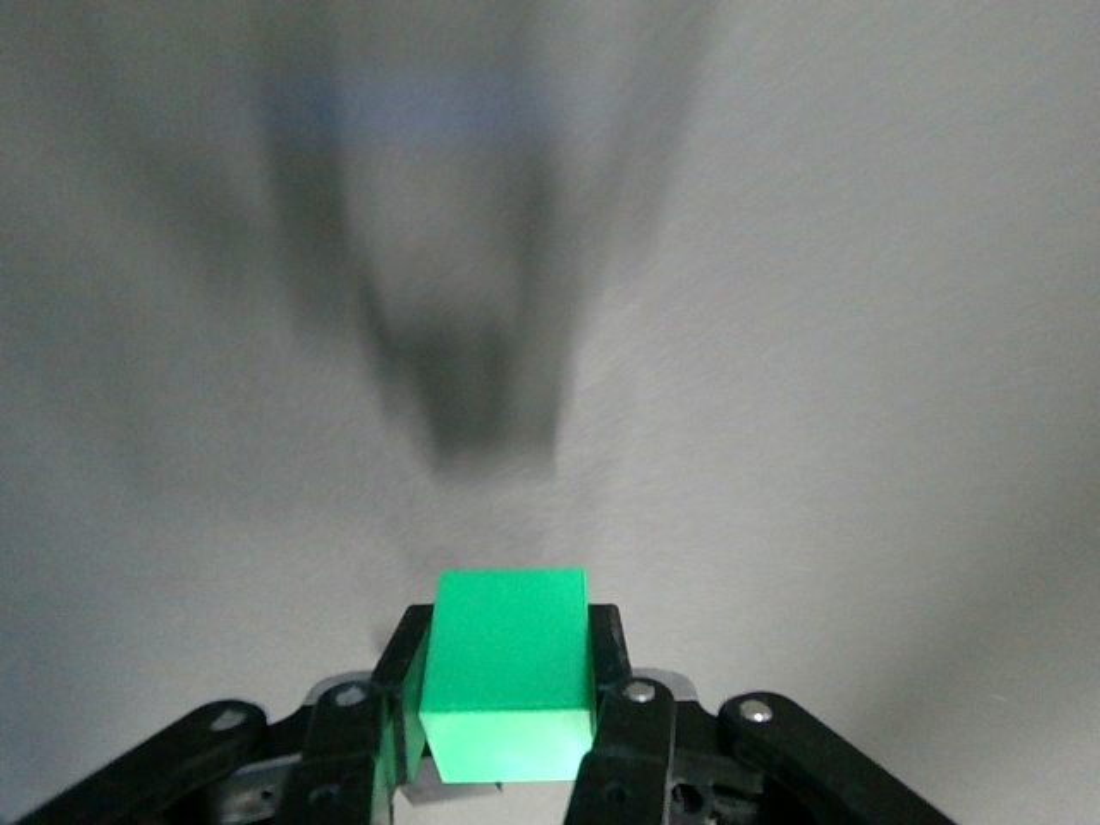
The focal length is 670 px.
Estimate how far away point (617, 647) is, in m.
0.14
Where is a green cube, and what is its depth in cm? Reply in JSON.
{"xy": [509, 671], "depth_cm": 13.3}
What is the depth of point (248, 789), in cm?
10.5
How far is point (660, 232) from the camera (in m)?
0.15
